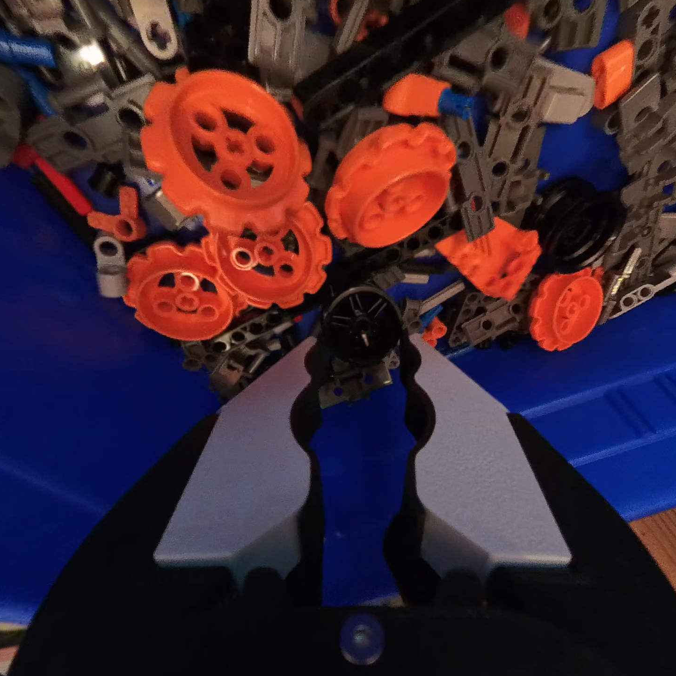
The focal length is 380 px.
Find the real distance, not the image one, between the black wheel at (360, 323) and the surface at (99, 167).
Around 9.0 cm
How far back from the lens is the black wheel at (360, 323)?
Around 14.4 cm
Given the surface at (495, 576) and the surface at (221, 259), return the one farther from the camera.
The surface at (221, 259)
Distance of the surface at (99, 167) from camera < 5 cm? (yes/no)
No
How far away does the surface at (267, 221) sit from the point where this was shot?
Around 10.4 cm
